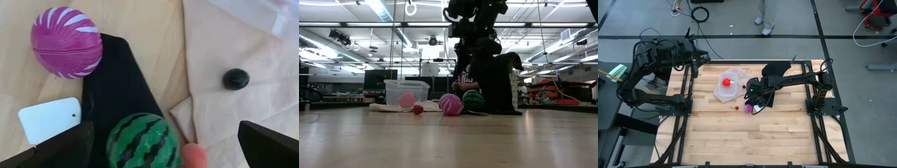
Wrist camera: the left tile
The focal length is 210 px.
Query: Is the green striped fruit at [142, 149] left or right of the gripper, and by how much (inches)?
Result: 0.6 in left or so.
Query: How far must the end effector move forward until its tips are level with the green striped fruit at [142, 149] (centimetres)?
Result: About 3.4 cm.
